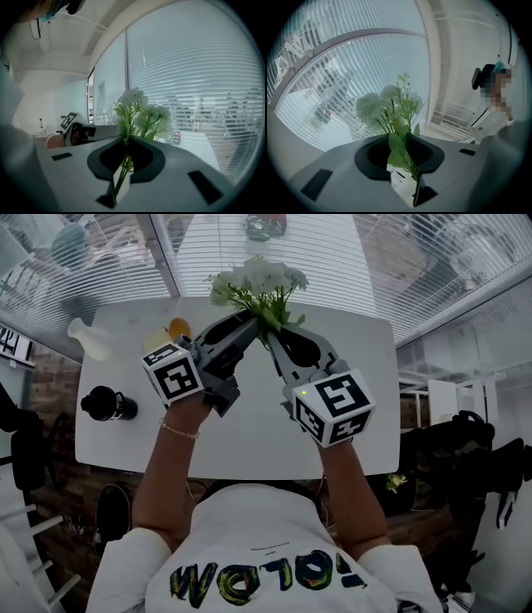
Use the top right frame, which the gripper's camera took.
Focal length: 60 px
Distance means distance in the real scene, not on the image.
Distance (pixel 376,61, pixel 444,85) = 2.63 m
farther target (pixel 342,108, pixel 432,83) = Pixel 432,83
pixel 342,108 to pixel 432,83 straight line = 1.50 m
